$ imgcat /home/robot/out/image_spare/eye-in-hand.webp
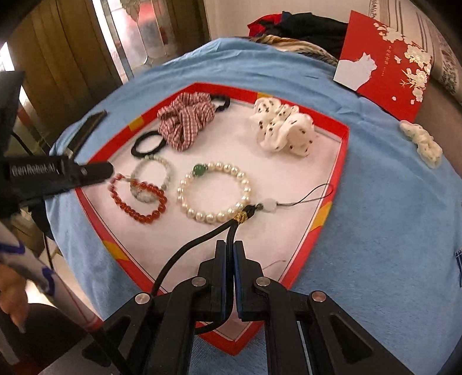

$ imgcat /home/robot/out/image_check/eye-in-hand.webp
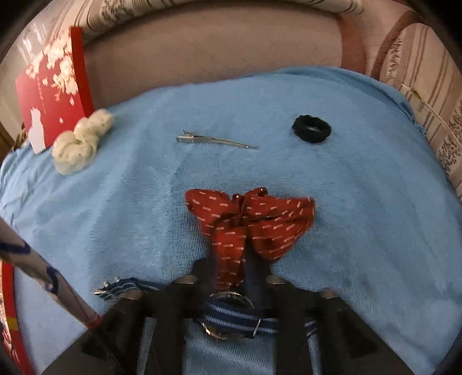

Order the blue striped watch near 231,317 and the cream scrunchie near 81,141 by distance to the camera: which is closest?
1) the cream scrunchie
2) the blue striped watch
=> 2)
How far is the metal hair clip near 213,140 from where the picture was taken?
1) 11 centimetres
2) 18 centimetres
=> 2)
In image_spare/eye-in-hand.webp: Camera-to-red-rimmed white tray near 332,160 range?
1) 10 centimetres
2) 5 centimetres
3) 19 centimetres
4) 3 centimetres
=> 3)
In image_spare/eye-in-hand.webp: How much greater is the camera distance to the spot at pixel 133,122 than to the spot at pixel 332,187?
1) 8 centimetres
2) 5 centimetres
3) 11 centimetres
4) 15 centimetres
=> 1)
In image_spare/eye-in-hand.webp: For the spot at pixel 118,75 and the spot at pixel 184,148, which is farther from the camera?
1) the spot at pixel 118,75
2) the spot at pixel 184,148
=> 1)
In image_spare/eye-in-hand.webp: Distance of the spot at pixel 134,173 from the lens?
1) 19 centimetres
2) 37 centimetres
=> 1)
